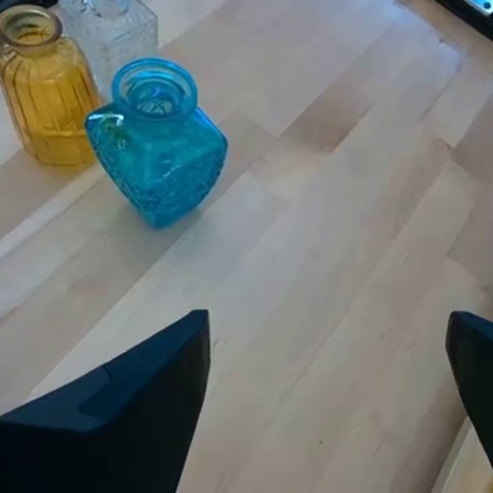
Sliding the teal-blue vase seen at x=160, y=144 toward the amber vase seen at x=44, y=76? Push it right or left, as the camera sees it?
Left

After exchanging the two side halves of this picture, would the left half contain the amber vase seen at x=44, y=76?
No

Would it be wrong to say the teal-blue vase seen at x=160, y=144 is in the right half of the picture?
Yes

